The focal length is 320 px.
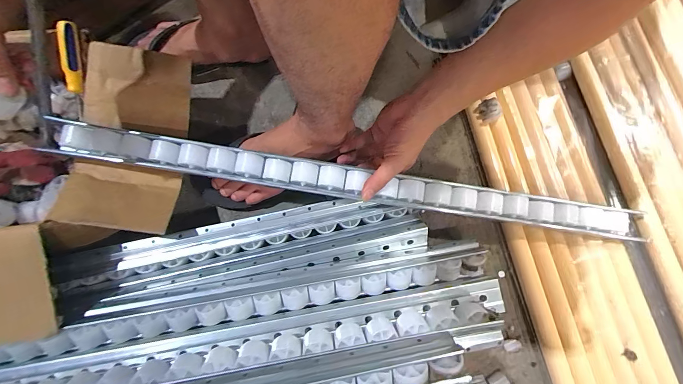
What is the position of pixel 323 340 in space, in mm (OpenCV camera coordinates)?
(-21, 168, 366)

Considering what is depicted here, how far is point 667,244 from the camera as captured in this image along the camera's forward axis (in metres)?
0.467

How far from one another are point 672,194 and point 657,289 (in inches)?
5.54

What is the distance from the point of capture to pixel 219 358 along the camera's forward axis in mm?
364

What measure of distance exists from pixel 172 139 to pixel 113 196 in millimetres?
116

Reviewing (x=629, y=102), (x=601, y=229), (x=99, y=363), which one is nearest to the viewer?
(x=99, y=363)

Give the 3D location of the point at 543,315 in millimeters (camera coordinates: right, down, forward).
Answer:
(290, 177, 465)

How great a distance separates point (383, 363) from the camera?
32.4cm

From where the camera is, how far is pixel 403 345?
0.341 meters

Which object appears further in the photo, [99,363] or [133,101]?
[133,101]

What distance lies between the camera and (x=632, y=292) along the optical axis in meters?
0.469

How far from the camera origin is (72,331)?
421 millimetres

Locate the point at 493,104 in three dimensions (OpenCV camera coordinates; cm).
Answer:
(23.5, -13.5, 50.0)

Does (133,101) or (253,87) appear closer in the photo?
(133,101)

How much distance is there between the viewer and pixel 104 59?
43.2 centimetres

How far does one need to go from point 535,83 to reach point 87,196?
688mm

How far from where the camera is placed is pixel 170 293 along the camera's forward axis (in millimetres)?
435

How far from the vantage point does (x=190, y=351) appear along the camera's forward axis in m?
0.383

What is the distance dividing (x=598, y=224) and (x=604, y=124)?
18.6 centimetres

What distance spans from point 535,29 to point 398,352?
1.063 feet

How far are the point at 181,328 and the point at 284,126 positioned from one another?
11.80 inches

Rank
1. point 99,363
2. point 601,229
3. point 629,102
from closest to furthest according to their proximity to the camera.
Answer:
point 99,363, point 601,229, point 629,102

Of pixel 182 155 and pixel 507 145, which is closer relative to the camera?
pixel 182 155
